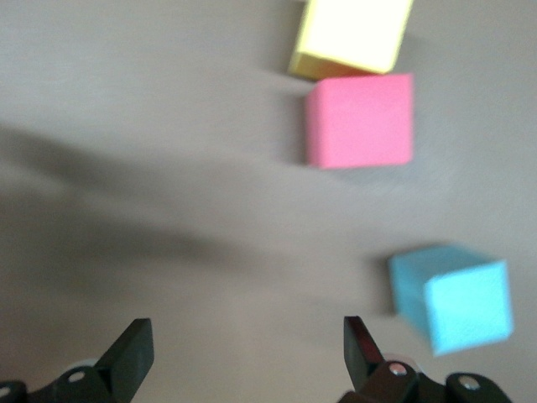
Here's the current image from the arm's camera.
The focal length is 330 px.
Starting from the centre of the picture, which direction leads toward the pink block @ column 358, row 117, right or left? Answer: right
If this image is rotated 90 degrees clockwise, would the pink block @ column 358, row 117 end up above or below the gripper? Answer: below
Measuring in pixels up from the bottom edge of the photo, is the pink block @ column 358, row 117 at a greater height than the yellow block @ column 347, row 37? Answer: no
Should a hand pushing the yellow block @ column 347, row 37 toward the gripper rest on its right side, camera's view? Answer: yes
